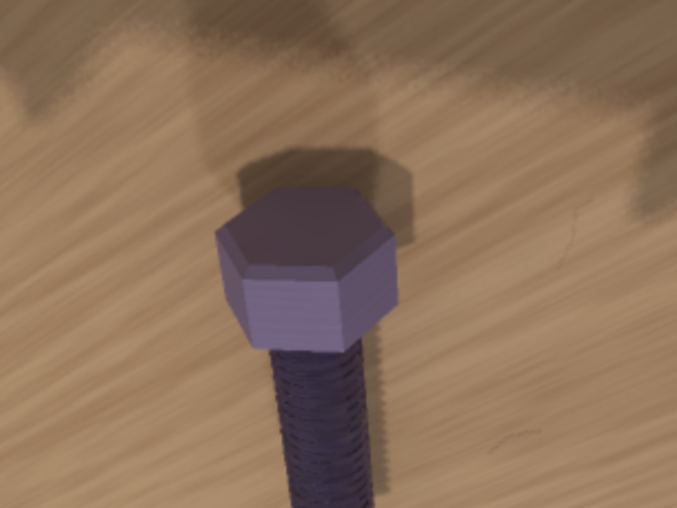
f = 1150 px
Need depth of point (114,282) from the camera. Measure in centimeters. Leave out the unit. 20.9
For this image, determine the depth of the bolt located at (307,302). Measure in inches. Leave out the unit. 6.8
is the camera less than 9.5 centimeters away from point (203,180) Nope
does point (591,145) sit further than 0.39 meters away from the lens Nope
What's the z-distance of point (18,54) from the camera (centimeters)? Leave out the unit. 18.4
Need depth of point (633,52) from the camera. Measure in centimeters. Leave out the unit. 17.0
